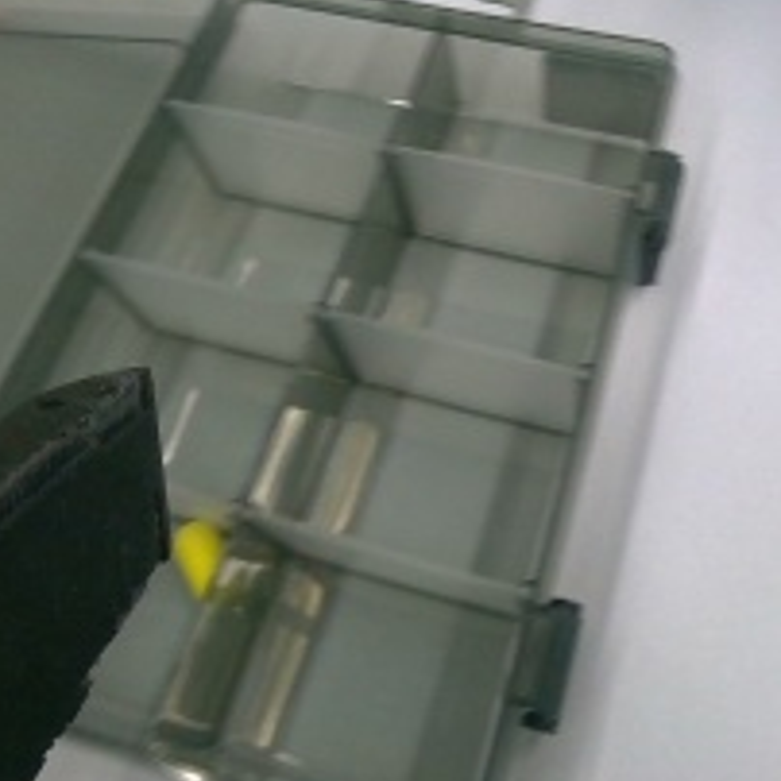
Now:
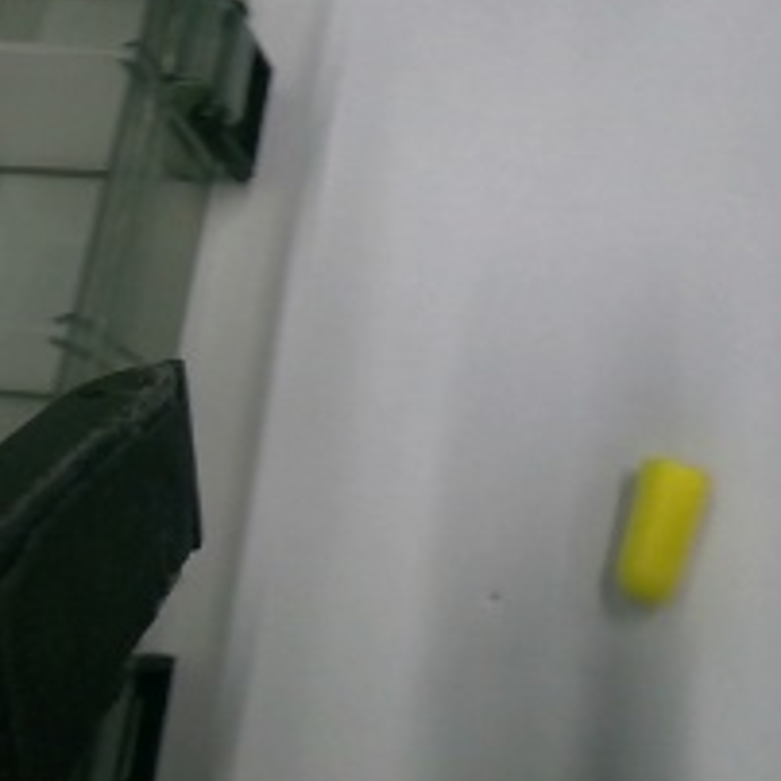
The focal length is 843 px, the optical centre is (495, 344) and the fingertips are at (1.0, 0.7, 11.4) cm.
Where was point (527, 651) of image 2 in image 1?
out of view
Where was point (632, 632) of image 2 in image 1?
out of view
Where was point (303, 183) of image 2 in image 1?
[682, 293]
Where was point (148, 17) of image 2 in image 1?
[641, 169]
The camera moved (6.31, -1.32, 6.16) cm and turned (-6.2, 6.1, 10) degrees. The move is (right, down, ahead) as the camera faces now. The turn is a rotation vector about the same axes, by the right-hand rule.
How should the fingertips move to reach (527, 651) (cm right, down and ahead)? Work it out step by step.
Same point in image 1: out of view, so can't triangulate
Estimated depth ≈ 15.1 cm
Right of the camera = (x − centre x) × depth ÷ focal length = (527 − 495) × 15.1 ÷ 843 = 0.6 cm
Down from the camera = (y − centre y) × depth ÷ focal length = (651 − 344) × 15.1 ÷ 843 = 5.5 cm
Offset = (right, down, depth) − fingertips = (0.6, 5.5, 15.1) − (1.0, 0.7, 11.4) = (-0.4, 4.8, 3.7) cm
Between the fingers? no
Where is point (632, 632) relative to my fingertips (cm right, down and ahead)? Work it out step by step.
Same point in image 1: out of view, so can't triangulate
Estimated depth ≈ 15.1 cm
Right of the camera = (x − centre x) × depth ÷ focal length = (632 − 495) × 15.1 ÷ 843 = 2.5 cm
Down from the camera = (y − centre y) × depth ÷ focal length = (632 − 344) × 15.1 ÷ 843 = 5.2 cm
Offset = (right, down, depth) − fingertips = (2.5, 5.2, 15.1) − (1.0, 0.7, 11.4) = (1.5, 4.5, 3.7) cm
Between the fingers? no
